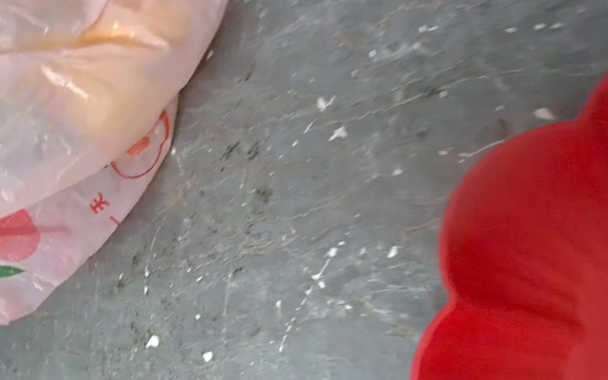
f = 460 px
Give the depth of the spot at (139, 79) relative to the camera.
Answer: 30.6 cm.
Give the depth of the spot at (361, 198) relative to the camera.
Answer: 29.6 cm.
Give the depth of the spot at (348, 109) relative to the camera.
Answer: 31.3 cm.
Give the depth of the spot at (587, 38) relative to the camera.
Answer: 26.8 cm.
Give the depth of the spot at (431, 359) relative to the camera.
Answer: 21.4 cm.
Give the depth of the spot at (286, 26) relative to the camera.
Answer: 34.7 cm.
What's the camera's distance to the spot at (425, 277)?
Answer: 27.1 cm.
